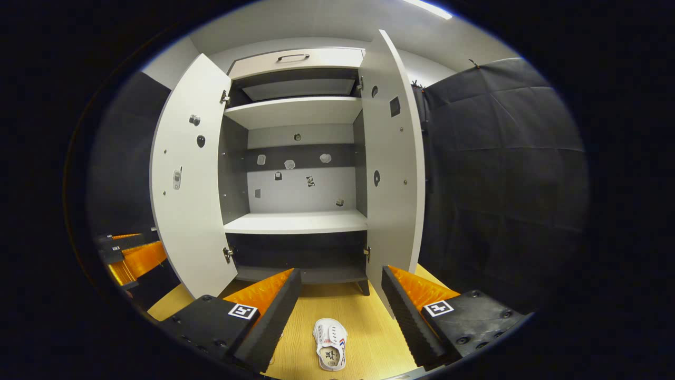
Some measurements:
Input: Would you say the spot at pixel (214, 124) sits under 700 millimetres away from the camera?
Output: yes
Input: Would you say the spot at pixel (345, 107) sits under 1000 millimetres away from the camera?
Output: yes
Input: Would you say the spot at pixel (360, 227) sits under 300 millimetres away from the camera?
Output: no
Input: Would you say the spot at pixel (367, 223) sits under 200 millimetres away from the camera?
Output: no
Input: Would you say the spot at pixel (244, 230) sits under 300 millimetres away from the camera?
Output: no
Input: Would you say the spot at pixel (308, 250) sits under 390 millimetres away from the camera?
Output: no
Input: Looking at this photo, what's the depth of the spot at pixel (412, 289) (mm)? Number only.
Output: 92
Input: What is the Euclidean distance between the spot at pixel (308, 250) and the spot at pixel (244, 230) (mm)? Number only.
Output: 344
